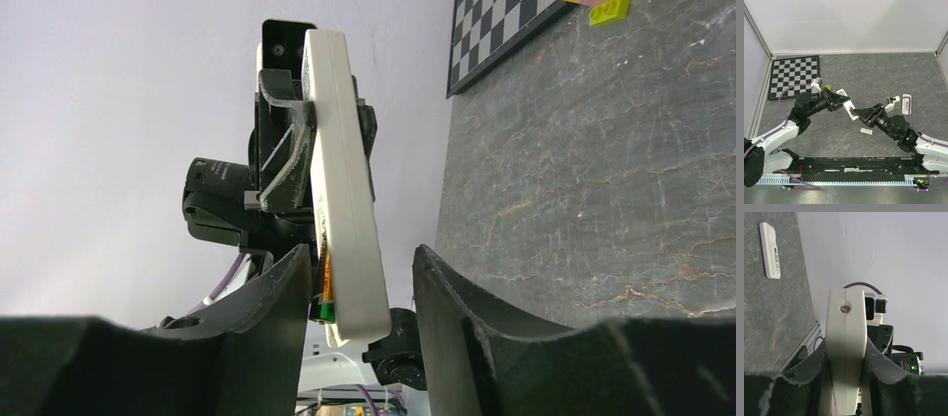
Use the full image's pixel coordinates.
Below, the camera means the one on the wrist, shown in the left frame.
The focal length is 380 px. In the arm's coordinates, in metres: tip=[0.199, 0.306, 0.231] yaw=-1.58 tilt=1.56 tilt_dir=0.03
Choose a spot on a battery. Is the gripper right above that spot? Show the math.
Battery: pixel (323, 299)
Spot straight below the gripper: (362, 251)
Gap right in the picture ~ -0.001 m
Gap up in the picture ~ -0.022 m
Picture right, in the arm's axes = (cos(yaw), sin(yaw)) = (cos(-1.58), sin(-1.58)) = (-0.009, -1.000)
Picture up, in the arm's axes = (-sin(yaw), cos(yaw)) = (1.000, -0.009)
Move = gap right * picture right + gap up * picture up = -0.001 * (-0.009, -1.000) + (-0.022) * (1.000, -0.009) = (-0.022, 0.001) m
New position = tip + move = (0.199, 0.306) + (-0.022, 0.001) = (0.177, 0.307) m
Length of the move = sqrt((-0.022)**2 + 0.001**2) = 0.022 m
Lined up (within 0.02 m)? 0.022 >= 0.02, so no
